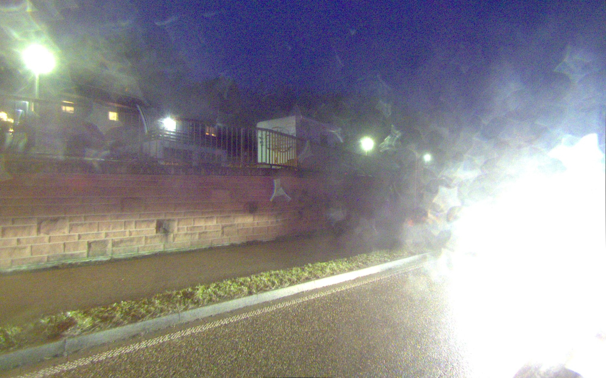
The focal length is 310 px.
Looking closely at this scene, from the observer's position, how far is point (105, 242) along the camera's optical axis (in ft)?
18.6

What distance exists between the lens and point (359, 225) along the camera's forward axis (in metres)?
12.1

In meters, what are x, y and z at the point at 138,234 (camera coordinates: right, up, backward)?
(-3.09, -0.91, -6.02)

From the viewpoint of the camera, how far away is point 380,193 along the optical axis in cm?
1611

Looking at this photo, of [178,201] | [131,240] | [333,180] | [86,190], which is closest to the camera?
[86,190]

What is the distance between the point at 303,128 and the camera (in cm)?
1410

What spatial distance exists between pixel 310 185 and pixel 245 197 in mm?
2927

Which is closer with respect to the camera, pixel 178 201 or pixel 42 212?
pixel 42 212

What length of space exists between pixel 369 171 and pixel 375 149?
53022 millimetres

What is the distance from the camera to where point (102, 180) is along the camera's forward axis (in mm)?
5680

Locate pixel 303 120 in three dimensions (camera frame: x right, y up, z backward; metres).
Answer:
(0.22, 2.84, -14.21)

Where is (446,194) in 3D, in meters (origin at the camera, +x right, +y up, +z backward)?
(17.00, -1.02, -36.22)

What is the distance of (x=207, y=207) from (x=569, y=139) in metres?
67.1

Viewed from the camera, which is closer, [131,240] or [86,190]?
[86,190]

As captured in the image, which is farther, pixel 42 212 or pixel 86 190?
pixel 86 190

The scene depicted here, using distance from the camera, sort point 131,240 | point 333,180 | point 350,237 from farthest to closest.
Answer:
point 333,180 → point 350,237 → point 131,240

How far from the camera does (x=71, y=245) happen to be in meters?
5.35

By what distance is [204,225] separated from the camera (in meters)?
6.87

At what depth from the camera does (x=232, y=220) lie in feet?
23.9

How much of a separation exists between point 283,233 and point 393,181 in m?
11.9

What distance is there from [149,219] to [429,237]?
6.95m

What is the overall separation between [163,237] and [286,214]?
3267 mm

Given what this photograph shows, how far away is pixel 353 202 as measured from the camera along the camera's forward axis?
12.9 metres
